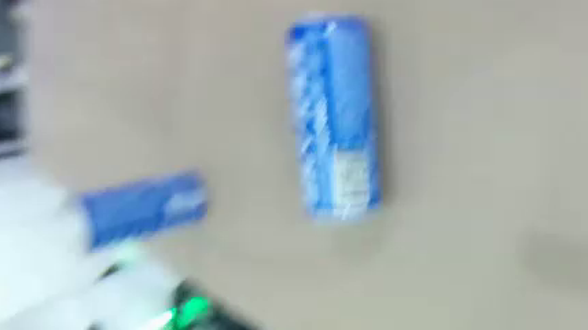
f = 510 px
**Question:** Actual length of the blue can at (329, 46), please. Tell me briefly.
**Answer:** Maybe 5.1 inches.

**Question:** How wide is the blue can at (329, 46) where the fingers would close on it? Answer in a sentence.
**Answer:** I'd say 2.0 inches.

**Question:** How far away from the viewer does the blue can at (329, 46) sit? Tell me briefly.
**Answer:** Close to 11.7 inches.

